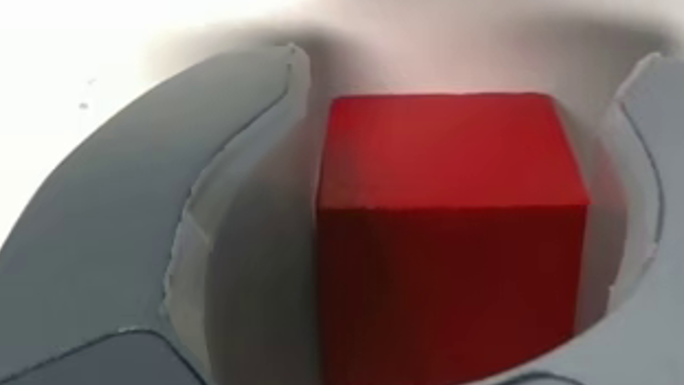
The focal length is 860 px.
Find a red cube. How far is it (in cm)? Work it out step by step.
Location: (454, 199)
Endpoints: (317, 245), (581, 245)
Size in pixels = 581 - 317 = 264 px
Physical size: about 3.7 cm
Depth = focal length * physical size / size in pixels = 860 * 3.7 / 264 = 12.1 cm
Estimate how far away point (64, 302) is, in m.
0.08
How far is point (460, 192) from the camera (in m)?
0.12
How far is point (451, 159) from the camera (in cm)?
13.1
